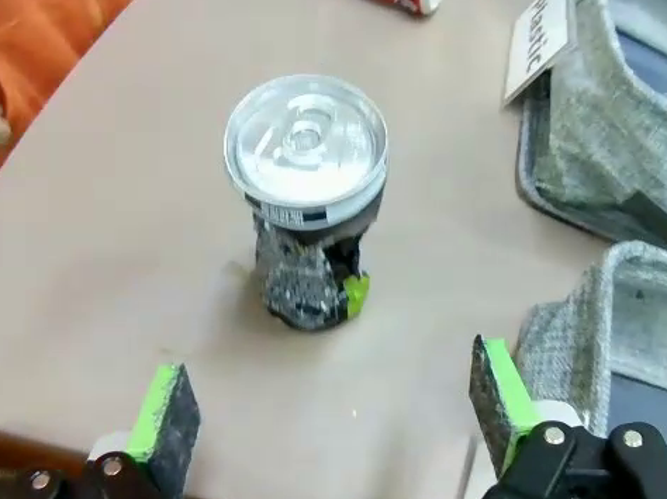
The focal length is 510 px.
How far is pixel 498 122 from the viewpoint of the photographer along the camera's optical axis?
0.347 meters

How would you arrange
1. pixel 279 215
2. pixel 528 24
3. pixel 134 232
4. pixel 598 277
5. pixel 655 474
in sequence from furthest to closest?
pixel 528 24 → pixel 134 232 → pixel 598 277 → pixel 279 215 → pixel 655 474

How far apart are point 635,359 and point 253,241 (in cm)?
23.5

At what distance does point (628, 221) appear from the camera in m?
0.284

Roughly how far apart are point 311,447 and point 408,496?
54 millimetres

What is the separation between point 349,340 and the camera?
0.264m

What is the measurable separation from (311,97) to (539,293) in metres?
0.192

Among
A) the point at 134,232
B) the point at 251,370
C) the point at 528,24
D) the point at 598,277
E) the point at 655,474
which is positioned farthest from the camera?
the point at 528,24

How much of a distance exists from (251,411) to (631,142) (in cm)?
24.4

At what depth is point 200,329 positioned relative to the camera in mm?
259

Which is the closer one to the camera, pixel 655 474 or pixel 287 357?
pixel 655 474

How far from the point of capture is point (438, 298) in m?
0.279

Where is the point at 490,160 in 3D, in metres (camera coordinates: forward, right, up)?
(0.329, 0.106, 0.059)

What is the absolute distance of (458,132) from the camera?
339mm

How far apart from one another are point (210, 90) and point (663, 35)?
1.421 feet

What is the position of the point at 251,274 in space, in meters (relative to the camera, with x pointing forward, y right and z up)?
(0.277, -0.045, -0.014)

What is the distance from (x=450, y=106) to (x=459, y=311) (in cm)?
15.7

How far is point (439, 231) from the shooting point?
300 millimetres

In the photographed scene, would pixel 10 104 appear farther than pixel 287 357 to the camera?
Yes

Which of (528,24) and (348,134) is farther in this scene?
(528,24)

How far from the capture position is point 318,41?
373mm

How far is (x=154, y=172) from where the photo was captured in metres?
0.305

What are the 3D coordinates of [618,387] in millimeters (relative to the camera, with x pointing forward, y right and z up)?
(253, 163, -80)
